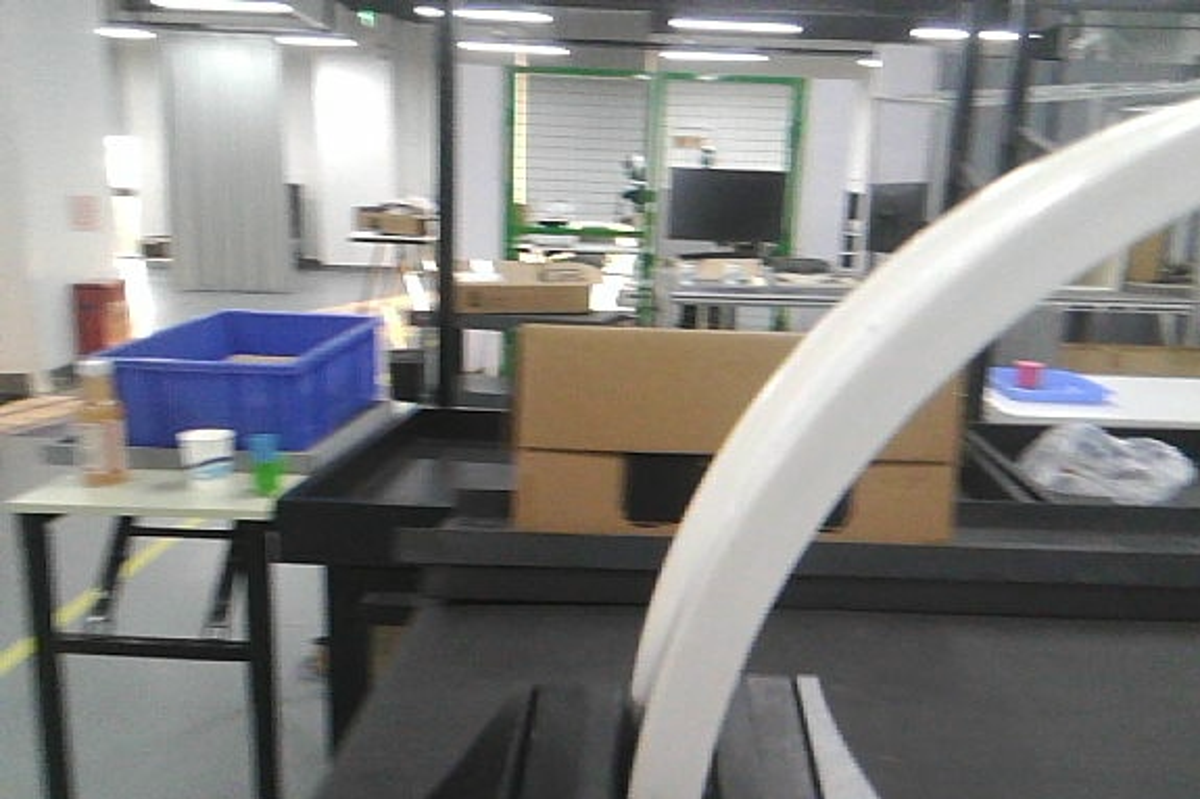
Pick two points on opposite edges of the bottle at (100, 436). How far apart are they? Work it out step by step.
Actual span ≈ 18.7 cm
Edges: (97, 357), (103, 484)
Apparent span = √((103 − 97)² + (484 − 357)²) = 127 px
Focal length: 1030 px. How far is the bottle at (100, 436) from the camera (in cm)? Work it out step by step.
Distance = focal length × actual span / apparent span = 1030 × 18.7 / 127 = 151.7 cm
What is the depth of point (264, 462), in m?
1.490
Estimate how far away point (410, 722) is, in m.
0.854
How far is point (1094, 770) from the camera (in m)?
0.811
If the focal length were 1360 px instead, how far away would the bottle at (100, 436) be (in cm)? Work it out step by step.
Distance = focal length × actual span / apparent span = 1360 × 18.7 / 127 = 200.3 cm
